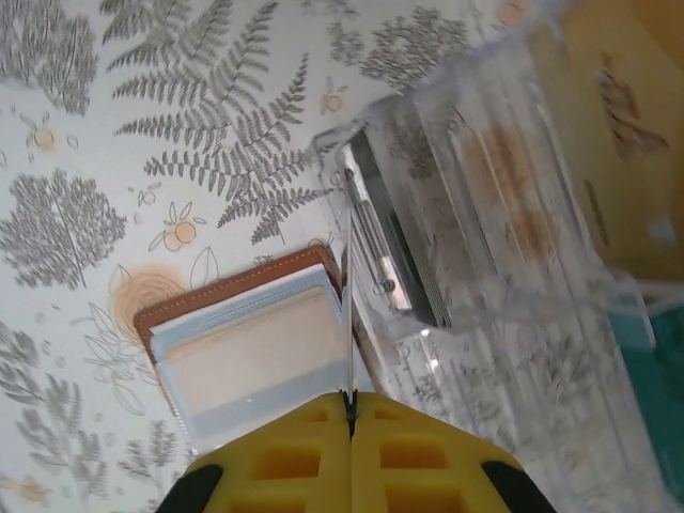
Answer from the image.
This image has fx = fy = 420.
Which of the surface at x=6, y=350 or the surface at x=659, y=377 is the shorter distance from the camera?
The surface at x=659, y=377

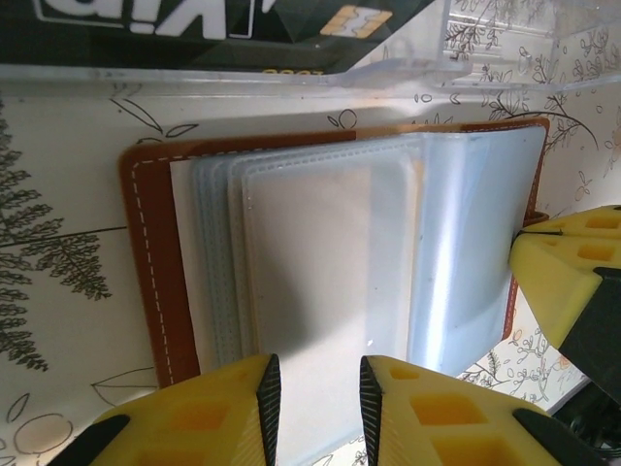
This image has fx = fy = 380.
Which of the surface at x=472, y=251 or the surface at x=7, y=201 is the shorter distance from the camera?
The surface at x=7, y=201

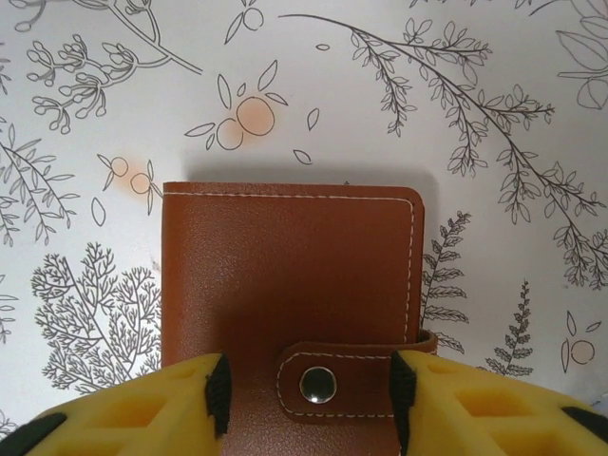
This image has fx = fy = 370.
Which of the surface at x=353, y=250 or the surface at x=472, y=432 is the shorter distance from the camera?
The surface at x=472, y=432

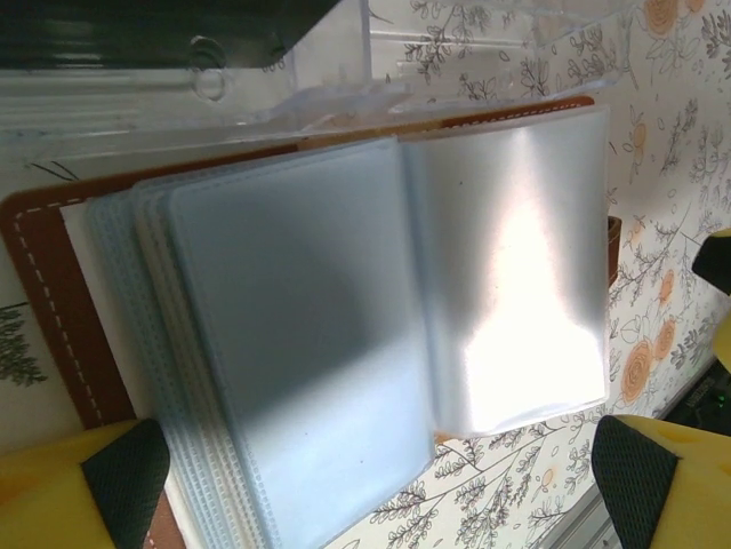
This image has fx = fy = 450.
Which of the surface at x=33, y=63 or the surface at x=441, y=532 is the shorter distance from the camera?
The surface at x=33, y=63

